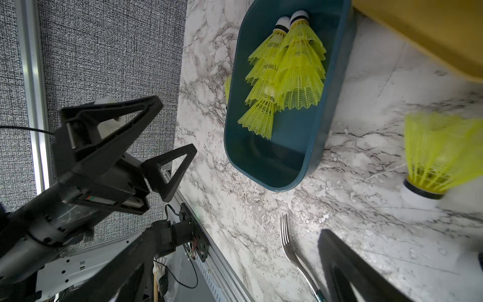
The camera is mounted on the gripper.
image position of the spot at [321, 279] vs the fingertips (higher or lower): lower
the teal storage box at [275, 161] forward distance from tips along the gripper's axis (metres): 0.195
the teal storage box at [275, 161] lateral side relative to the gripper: right
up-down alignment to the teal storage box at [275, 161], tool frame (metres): down by 0.068
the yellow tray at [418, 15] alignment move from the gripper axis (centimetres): right by 17.7 / up by 12.1
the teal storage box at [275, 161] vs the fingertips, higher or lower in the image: higher
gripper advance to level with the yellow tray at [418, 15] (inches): 5.5
